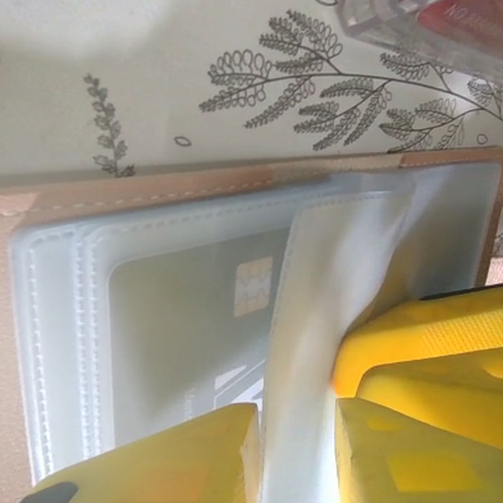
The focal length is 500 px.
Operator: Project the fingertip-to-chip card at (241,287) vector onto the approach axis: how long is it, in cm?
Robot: 1.9 cm
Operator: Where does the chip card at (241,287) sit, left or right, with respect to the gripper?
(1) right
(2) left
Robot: 2
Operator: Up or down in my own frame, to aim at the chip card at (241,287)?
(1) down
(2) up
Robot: 2
